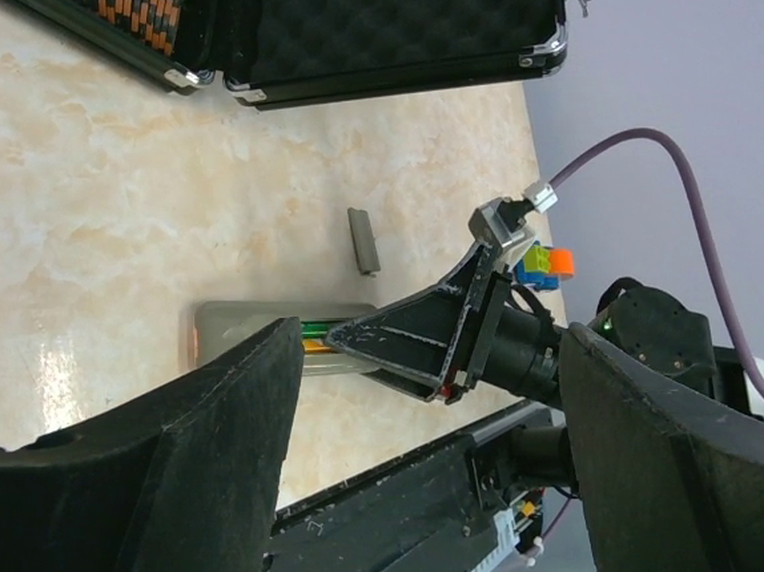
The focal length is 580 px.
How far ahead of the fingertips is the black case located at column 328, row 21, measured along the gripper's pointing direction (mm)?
275 mm.
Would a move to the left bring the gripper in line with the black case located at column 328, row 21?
Yes.
